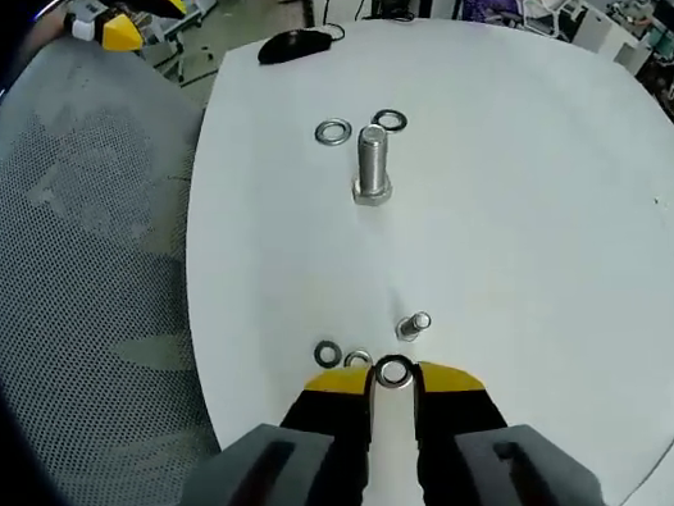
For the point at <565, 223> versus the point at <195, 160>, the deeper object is the point at <195, 160>.
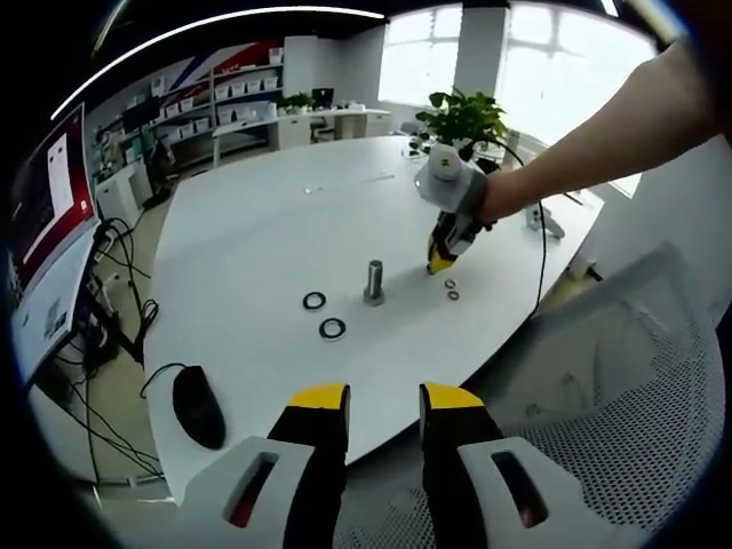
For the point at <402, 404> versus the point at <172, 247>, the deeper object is the point at <172, 247>.
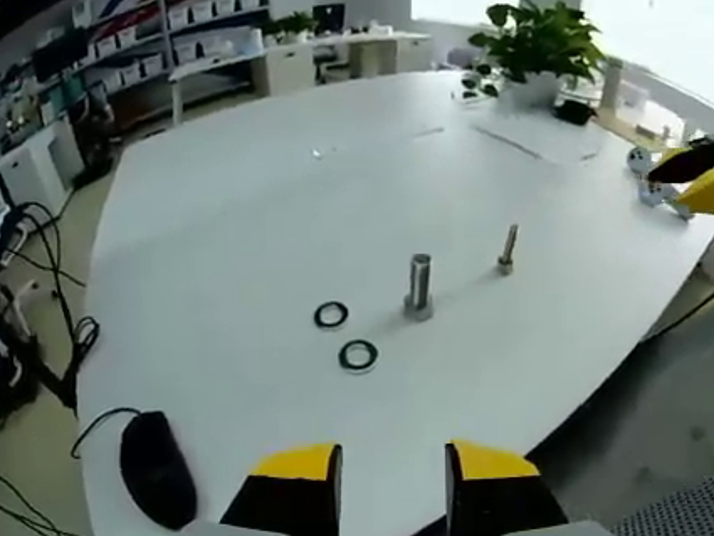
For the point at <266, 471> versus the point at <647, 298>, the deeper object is the point at <647, 298>.
